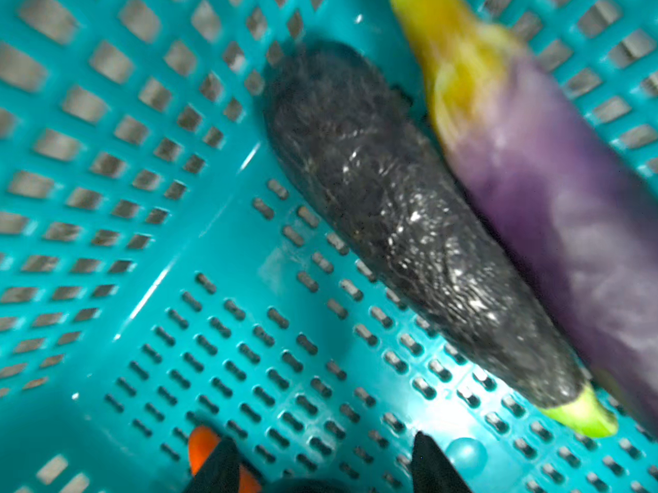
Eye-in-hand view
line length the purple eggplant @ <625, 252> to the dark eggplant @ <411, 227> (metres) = 0.057
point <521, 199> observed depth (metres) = 0.096
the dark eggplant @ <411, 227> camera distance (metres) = 0.097
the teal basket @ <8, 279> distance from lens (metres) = 0.088
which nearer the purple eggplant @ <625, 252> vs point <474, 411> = purple eggplant @ <625, 252>
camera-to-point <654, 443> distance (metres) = 0.135
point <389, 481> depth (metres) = 0.140
